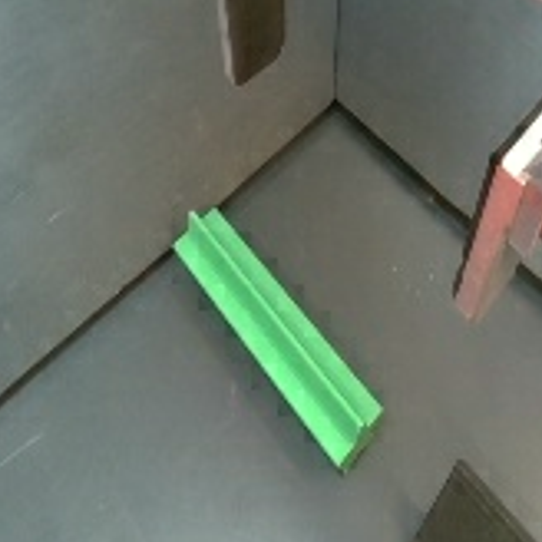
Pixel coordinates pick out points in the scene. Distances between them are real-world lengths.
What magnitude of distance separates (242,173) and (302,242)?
0.059m

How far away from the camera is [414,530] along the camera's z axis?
0.877 feet

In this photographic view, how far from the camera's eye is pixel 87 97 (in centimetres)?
32.6

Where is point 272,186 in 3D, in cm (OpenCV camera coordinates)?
(0.2, -4.6, 38.0)

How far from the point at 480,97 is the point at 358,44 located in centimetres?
10.1

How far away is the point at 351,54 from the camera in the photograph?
15.51 inches

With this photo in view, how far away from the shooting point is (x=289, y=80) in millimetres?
385

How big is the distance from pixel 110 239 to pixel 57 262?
1.27 inches

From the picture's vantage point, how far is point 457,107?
1.134ft

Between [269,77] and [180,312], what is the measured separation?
0.143m

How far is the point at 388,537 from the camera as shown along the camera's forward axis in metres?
0.267

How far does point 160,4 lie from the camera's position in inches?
13.39

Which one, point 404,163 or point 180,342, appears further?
point 404,163

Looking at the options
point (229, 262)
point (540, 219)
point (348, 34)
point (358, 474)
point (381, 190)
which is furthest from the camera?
point (348, 34)

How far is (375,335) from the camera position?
32.0 cm

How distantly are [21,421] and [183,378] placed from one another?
9.5 cm

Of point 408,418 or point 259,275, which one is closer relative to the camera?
point 408,418

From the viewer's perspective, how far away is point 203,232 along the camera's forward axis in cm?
32.8

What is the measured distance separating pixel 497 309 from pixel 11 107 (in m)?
0.307

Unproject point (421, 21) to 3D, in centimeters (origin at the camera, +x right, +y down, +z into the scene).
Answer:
(10.8, -13.4, 36.0)

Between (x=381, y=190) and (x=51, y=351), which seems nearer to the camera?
(x=51, y=351)

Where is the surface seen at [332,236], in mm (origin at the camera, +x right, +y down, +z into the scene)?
(43, -18, 357)

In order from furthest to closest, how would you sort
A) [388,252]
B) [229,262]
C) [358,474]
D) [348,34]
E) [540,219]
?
[348,34] > [388,252] > [229,262] > [358,474] > [540,219]
